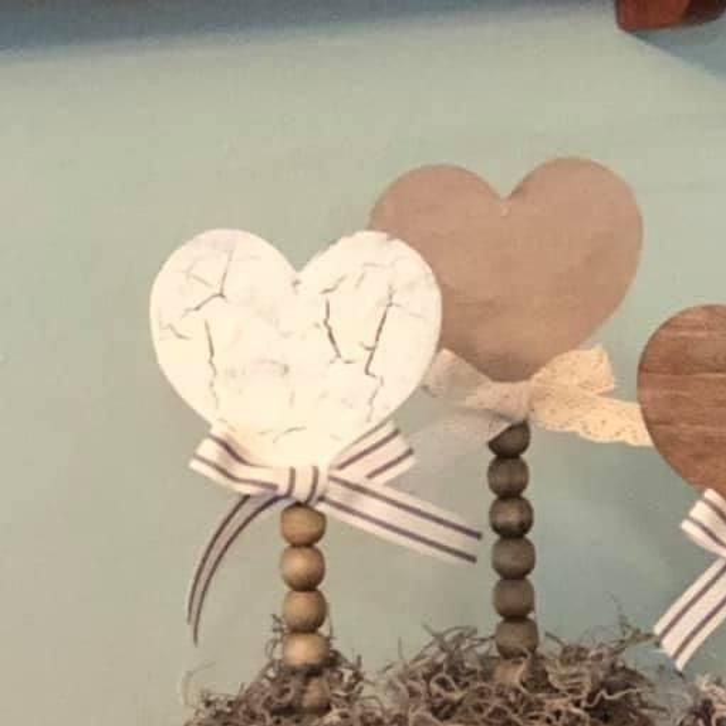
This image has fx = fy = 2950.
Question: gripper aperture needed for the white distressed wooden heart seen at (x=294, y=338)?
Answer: About 9.4 cm.

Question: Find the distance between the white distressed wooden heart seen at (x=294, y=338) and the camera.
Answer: That's 97.4 cm.

